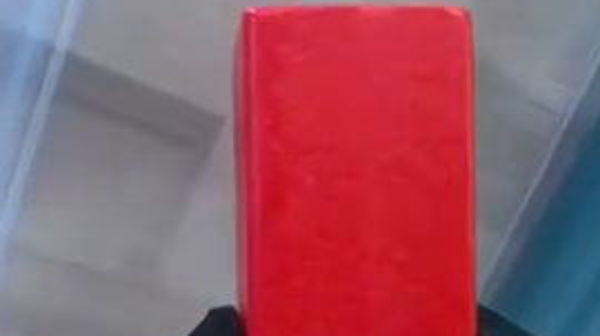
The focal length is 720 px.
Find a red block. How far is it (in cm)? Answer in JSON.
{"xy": [352, 70], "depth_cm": 9.0}
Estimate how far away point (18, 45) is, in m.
0.15
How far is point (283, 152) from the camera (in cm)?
9.0
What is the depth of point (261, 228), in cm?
9.0
